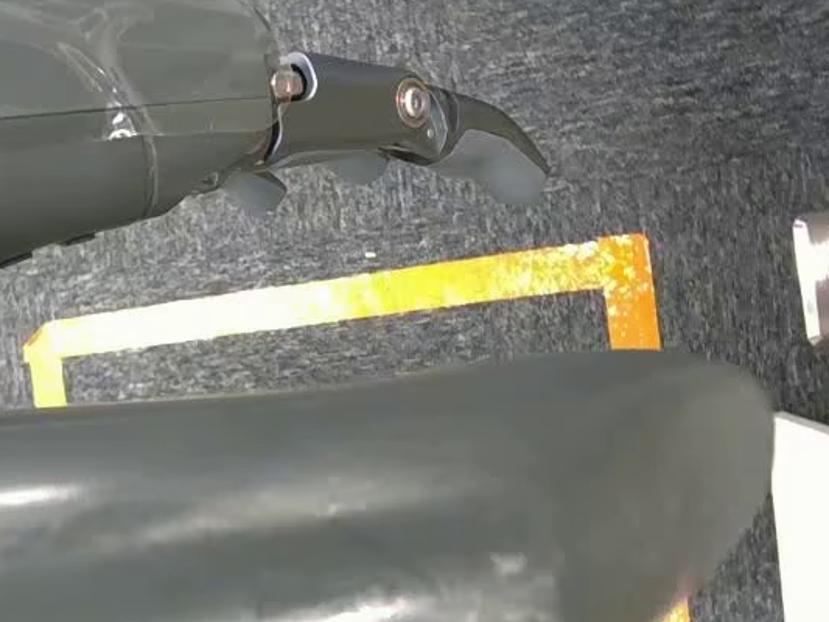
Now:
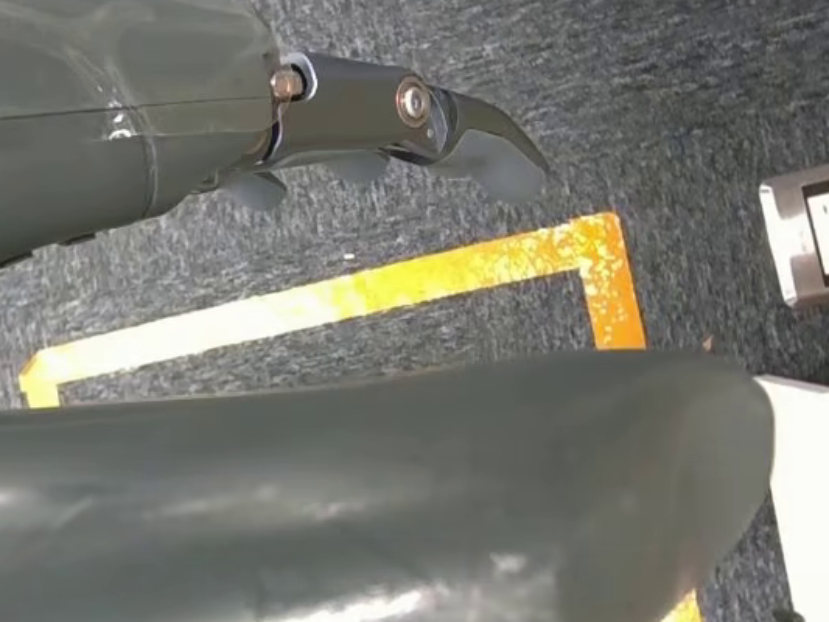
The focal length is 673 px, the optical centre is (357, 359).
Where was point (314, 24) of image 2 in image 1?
[355, 14]
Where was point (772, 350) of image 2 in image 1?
[790, 388]
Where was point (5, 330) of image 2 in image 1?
[12, 298]
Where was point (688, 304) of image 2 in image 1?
[710, 333]
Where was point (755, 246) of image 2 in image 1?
[783, 281]
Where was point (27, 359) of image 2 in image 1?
[33, 330]
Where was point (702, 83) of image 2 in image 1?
[745, 111]
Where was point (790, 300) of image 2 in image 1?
[814, 339]
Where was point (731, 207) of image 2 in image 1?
[763, 240]
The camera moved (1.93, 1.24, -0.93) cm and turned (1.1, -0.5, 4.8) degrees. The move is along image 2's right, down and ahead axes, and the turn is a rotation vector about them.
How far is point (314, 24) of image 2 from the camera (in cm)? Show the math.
Match in image 1: (355, 14)
Lens distortion: small
Without the rotation = (355, 14) rotated by (-1.1, 0.5, -4.8) degrees = (333, 31)
Shift in x = 333 − 314 = 19 px
Pixels from centre = 333 − 357 = -24 px
Depth = (focal length × move right − pixels from centre × move ahead) ÷ shift = (673 × 1.93 − (-24) × (-0.93)) ÷ 19 = (1298.89 − 22.32) ÷ 19 = 1276.57 ÷ 19 = 67.2 cm
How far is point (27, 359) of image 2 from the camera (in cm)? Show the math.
Match in image 1: (33, 330)
Lens distortion: small
Without the rotation = (33, 330) rotated by (-1.1, 0.5, -4.8) degrees = (40, 370)
Shift in x = 40 − 27 = 13 px
Pixels from centre = 40 − 357 = -317 px
Depth = (focal length × move right − pixels from centre × move ahead) ÷ shift = (673 × 1.93 − (-317) × (-0.93)) ÷ 13 = (1298.89 − 294.81) ÷ 13 = 1004.08 ÷ 13 = 77.2 cm
